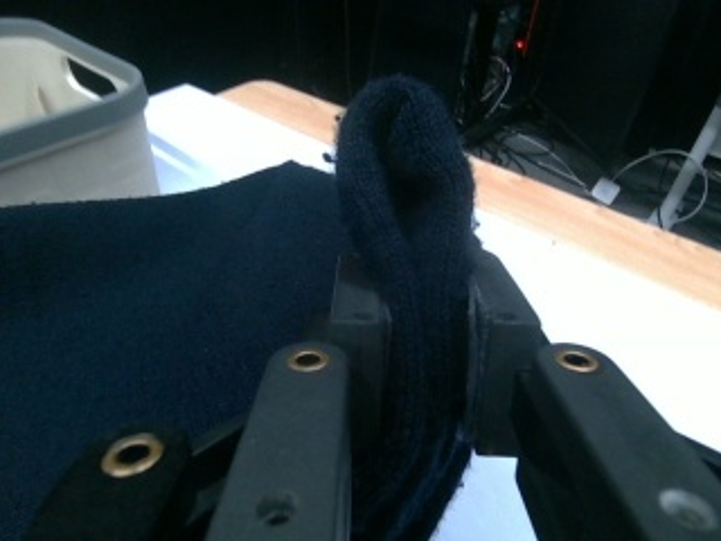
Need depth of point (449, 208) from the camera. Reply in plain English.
I'd say 3.7 inches.
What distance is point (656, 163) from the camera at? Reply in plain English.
It's 60.1 inches away.
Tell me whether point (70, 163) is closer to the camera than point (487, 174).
Yes.
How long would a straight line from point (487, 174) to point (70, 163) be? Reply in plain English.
~12.1 inches
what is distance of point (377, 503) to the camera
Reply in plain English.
Depth: 3.3 inches.
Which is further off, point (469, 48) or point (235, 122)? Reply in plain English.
Point (469, 48) is deeper.
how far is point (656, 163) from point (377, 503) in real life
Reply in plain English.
About 69.6 inches apart.
